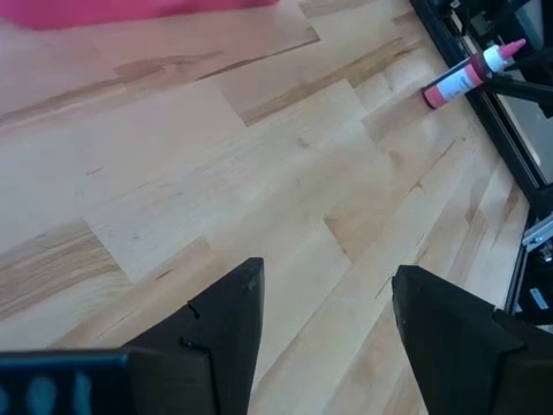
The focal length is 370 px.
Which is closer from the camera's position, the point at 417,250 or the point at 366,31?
the point at 417,250

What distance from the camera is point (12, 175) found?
175 mm

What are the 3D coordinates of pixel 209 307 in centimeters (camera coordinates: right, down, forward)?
(-1.3, 1.9, 7.4)

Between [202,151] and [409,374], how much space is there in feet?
0.766

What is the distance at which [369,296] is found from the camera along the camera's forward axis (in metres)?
0.292

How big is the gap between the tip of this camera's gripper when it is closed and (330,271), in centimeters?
17.0

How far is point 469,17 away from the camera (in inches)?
22.03

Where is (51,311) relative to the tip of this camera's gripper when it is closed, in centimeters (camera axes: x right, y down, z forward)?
(-11.5, 2.5, 5.8)

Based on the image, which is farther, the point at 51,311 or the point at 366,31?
the point at 366,31

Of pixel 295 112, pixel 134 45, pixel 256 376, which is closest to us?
pixel 256 376

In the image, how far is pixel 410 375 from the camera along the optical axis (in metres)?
0.291

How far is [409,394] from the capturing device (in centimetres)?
28.3

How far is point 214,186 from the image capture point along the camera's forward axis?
0.238 meters

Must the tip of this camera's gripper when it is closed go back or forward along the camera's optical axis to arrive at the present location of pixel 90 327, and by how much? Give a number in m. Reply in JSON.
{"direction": "forward", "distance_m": 0.065}

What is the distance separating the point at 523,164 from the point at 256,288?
24.90 inches

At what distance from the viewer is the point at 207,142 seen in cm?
24.6

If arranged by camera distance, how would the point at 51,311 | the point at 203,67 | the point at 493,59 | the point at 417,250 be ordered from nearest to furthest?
1. the point at 51,311
2. the point at 203,67
3. the point at 417,250
4. the point at 493,59

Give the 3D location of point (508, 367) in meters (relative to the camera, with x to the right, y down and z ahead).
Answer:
(0.037, 0.025, 0.057)

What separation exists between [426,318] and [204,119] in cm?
20.5

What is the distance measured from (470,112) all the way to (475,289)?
11.78 inches

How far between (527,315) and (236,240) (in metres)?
0.651

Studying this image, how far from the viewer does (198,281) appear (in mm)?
212

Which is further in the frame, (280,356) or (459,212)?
(459,212)

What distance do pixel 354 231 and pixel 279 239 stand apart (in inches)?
3.13

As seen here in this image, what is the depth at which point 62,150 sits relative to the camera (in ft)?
0.628

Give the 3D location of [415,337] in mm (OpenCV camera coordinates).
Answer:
(34, 32, 89)

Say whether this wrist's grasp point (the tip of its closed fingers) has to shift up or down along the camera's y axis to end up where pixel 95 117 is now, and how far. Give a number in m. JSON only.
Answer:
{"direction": "up", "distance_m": 0.069}
